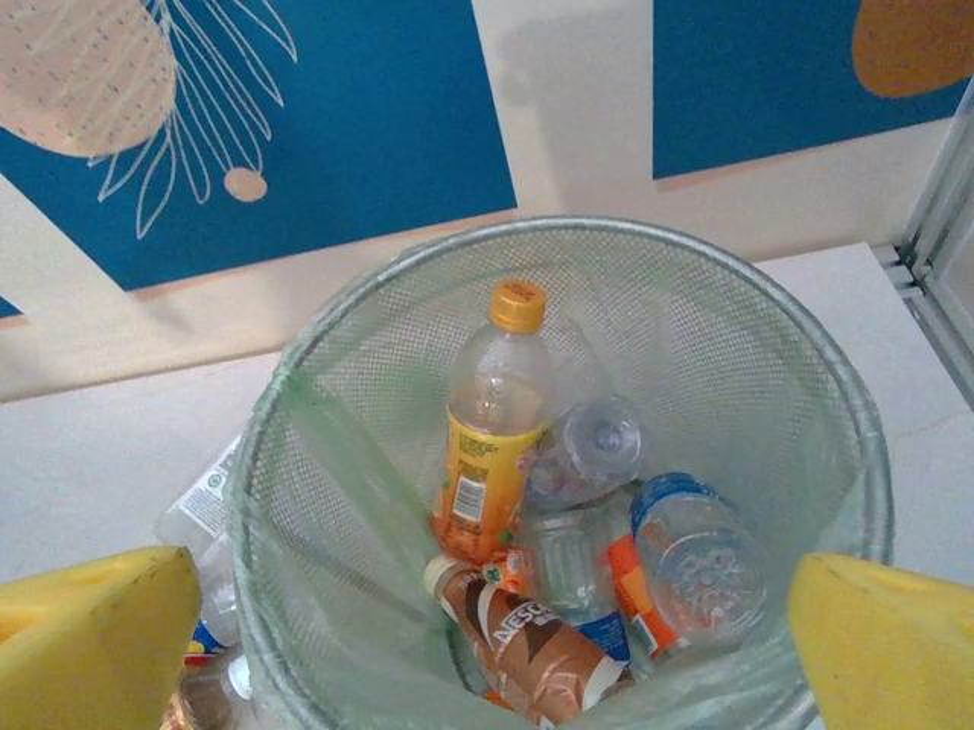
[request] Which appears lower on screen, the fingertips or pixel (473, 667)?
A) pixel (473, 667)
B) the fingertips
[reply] A) pixel (473, 667)
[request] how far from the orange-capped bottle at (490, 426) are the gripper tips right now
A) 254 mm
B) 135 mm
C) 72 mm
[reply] A) 254 mm
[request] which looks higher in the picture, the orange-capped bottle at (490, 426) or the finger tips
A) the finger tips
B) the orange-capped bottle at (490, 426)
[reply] B) the orange-capped bottle at (490, 426)
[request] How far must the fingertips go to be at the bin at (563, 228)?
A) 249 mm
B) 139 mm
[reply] A) 249 mm
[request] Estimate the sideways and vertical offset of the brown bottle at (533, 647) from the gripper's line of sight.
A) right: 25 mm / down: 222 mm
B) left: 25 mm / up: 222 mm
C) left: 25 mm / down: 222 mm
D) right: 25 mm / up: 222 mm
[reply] A) right: 25 mm / down: 222 mm
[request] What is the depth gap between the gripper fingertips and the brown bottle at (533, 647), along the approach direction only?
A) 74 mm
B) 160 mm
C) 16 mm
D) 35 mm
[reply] B) 160 mm
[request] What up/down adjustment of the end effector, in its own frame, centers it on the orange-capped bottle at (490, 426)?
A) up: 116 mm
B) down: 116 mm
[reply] B) down: 116 mm
